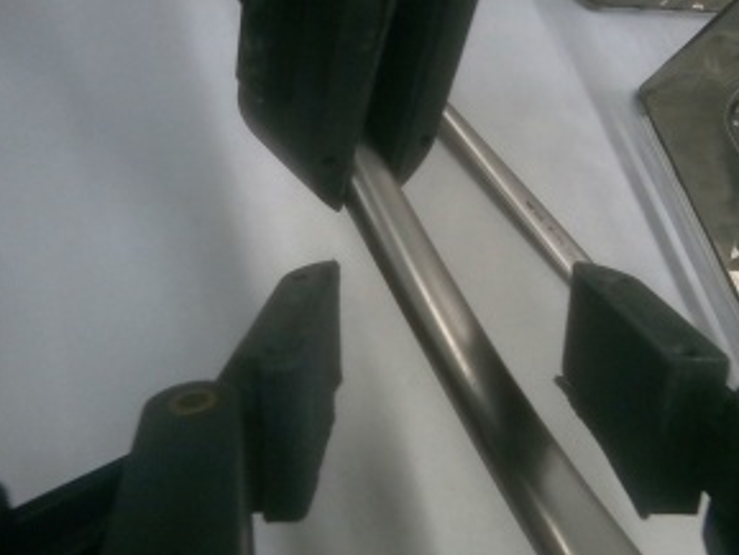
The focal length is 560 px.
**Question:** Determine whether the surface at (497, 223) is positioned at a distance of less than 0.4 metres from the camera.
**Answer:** Yes

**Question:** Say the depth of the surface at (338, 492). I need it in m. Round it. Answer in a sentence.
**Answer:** The surface at (338, 492) has a depth from the camera of 0.13 metres.

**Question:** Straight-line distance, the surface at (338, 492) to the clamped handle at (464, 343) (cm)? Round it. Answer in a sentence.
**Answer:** The vector from the surface at (338, 492) to the clamped handle at (464, 343) has a length of 6 centimetres.

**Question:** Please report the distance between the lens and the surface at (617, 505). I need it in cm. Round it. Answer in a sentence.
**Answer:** In camera coordinates, the surface at (617, 505) has a depth of 16 centimetres.

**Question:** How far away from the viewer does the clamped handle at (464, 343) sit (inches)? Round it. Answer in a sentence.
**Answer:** Seen from the camera, the clamped handle at (464, 343) lies at a depth of 4 inches.

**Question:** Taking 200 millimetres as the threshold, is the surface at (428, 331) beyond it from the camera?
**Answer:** No

